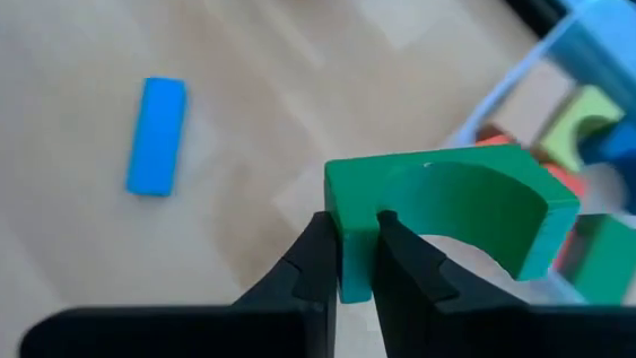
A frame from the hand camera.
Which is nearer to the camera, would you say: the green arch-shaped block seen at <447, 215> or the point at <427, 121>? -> the green arch-shaped block seen at <447, 215>
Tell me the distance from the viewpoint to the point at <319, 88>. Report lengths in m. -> Roughly 0.262 meters.
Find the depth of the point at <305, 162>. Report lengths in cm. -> Roughly 25.2 centimeters from the viewpoint.
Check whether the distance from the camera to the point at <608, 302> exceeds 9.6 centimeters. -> Yes
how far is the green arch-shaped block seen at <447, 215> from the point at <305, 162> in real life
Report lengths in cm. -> Just about 14.1 centimeters.
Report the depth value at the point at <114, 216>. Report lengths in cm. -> The camera is 23.3 centimeters from the point at <114, 216>.
